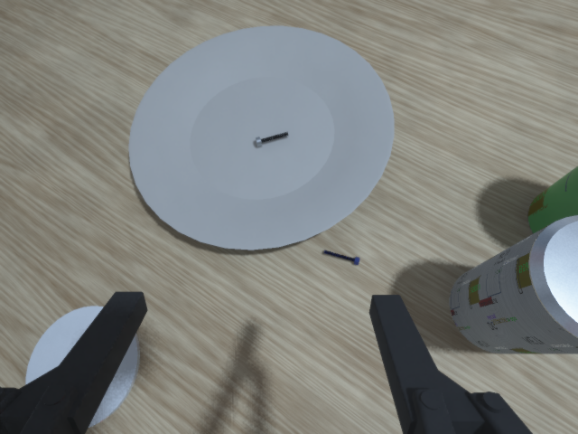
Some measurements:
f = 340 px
20 inches — is the bolt @ (269, 138) closer than that to the camera?
A. Yes B. No

A

The can @ (524, 295): less than 4.6 inches from camera?
A. No B. Yes

A

depth from camera for the plate @ (247, 101)
A. 24.4 inches B. 70.2 inches C. 41.4 inches D. 14.4 inches

D

What's the distance from my viewpoint to the point at (449, 223)?
A. 20.0 inches B. 11.8 inches

B

